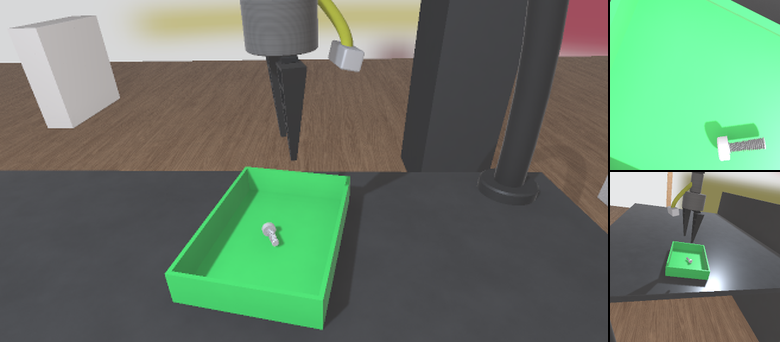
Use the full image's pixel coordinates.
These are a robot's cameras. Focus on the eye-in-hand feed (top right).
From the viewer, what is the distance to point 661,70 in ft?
0.772

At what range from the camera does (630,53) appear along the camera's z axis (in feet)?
0.766

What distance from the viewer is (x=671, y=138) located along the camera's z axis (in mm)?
249

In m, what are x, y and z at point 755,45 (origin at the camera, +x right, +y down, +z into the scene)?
(0.047, -0.031, 0.226)

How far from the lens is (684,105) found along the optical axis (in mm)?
241

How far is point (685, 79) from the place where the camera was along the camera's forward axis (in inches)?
9.28

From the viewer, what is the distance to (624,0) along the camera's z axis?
190 millimetres

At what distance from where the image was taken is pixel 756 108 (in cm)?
23.8

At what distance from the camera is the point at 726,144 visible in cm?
22.9

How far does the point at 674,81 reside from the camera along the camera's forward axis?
0.237m
